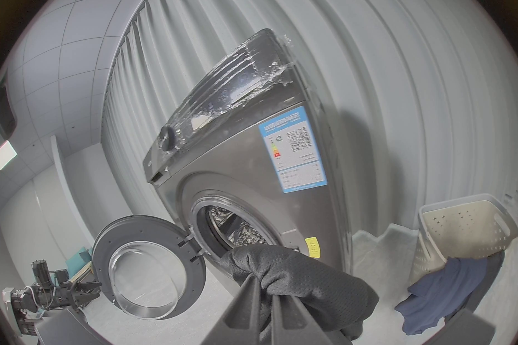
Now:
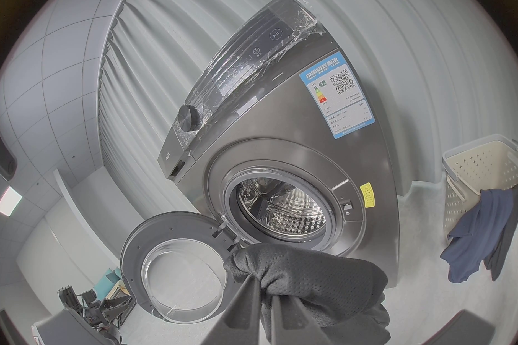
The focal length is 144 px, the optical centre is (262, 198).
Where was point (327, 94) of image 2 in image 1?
[282, 150]
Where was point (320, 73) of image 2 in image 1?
[278, 127]
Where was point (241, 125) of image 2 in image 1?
[207, 159]
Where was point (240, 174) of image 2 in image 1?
[206, 199]
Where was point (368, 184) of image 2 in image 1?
[314, 238]
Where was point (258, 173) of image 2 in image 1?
[220, 203]
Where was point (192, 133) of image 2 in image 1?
[169, 153]
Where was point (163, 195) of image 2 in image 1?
[149, 187]
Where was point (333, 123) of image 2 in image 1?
[284, 178]
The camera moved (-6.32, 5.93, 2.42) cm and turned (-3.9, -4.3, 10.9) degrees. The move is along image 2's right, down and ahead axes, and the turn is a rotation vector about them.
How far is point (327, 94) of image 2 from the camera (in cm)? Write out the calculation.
Match in image 1: (282, 150)
Lens distortion: too large to triangulate
Depth ≈ 16.3 cm
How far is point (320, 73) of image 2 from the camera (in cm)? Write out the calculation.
Match in image 1: (278, 127)
Lens distortion: too large to triangulate
Depth ≈ 14.8 cm
